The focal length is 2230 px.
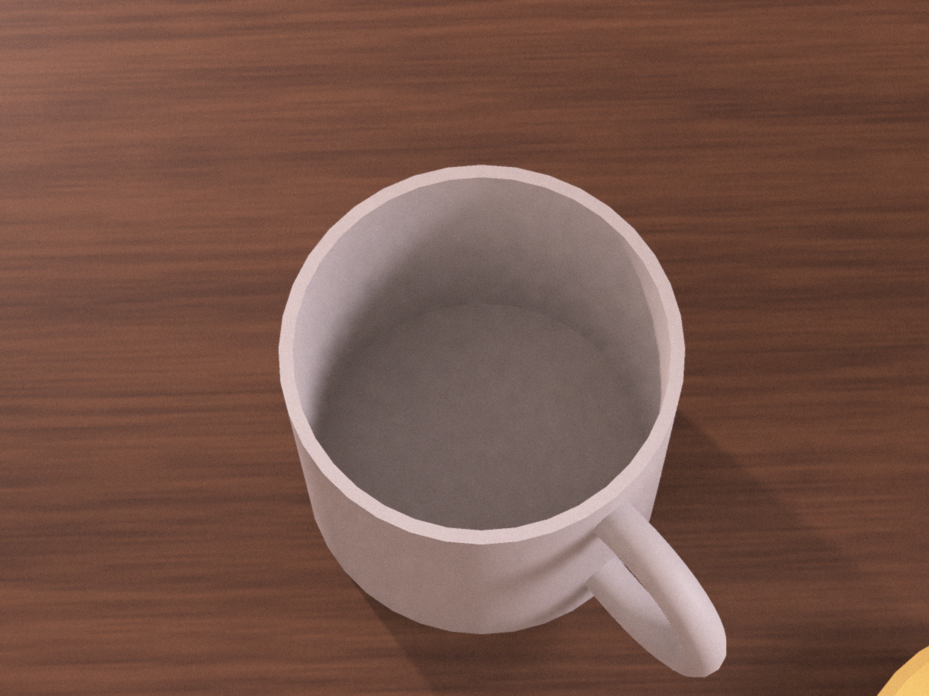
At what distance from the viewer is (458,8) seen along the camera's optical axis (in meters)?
0.593

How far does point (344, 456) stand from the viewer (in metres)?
0.545

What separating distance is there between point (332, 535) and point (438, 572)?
0.041m

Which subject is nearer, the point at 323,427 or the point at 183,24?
the point at 323,427

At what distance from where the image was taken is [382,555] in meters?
0.490

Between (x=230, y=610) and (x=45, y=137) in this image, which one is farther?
(x=45, y=137)

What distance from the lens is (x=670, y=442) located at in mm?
549

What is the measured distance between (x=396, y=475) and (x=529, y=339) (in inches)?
1.89

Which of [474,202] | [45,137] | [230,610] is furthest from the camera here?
[45,137]

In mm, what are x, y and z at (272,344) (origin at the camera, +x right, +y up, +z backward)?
(-48, 1, -560)

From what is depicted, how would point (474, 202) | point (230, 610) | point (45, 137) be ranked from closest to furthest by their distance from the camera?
point (474, 202) → point (230, 610) → point (45, 137)

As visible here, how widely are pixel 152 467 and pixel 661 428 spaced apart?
14.3 centimetres

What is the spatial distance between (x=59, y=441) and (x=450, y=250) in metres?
0.110

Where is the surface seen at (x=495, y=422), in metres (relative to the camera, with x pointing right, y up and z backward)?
(0.007, -0.018, -0.547)

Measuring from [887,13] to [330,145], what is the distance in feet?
0.498

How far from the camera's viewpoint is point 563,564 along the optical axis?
1.604 feet

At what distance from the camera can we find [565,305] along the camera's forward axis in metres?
0.545

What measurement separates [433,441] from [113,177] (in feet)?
0.365

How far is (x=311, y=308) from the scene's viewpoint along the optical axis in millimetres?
493

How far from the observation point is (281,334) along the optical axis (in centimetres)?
47.7

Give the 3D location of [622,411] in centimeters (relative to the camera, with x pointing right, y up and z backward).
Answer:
(3.9, -1.5, -54.8)

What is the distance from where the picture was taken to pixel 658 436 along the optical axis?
46.8 cm
